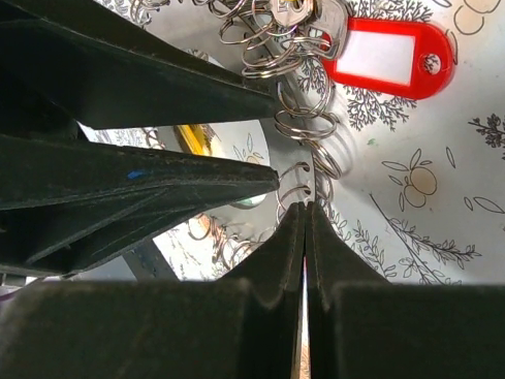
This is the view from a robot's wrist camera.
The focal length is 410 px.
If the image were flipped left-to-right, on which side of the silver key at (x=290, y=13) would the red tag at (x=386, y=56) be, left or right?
Left.
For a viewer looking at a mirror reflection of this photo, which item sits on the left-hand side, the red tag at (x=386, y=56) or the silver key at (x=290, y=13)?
The red tag.
